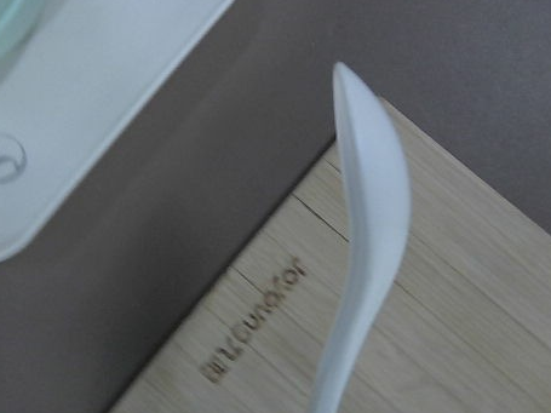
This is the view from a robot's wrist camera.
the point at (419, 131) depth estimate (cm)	30.1
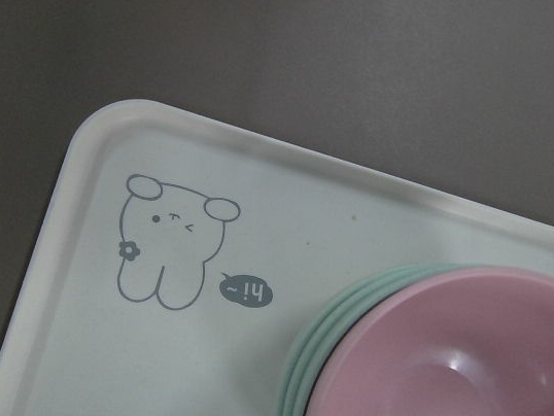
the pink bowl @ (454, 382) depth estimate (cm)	21.7
